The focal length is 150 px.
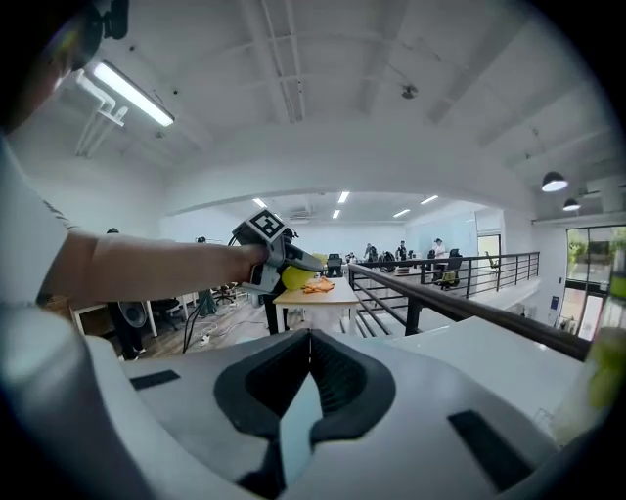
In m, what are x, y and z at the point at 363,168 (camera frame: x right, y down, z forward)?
(0.762, -1.298, 2.006)

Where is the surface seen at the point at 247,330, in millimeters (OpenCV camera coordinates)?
(-1050, 1241, 2122)

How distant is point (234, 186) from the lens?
2059 mm

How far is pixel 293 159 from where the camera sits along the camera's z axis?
2006mm

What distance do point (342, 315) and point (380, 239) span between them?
339.4cm

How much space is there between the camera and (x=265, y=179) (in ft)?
6.696

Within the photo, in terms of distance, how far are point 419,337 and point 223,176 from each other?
2867mm

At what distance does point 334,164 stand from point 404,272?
2.144 meters

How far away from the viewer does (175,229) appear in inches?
96.23

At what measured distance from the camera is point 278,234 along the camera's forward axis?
269 millimetres

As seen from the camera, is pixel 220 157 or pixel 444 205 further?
pixel 444 205

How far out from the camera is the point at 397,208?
15.157 feet

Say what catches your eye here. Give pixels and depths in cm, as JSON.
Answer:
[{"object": "cob", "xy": [292, 275], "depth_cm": 31.9}]

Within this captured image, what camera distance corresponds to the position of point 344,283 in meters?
2.011

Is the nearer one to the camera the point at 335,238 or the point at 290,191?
the point at 290,191

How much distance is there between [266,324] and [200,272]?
8.387ft

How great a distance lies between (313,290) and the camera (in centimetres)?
167.2
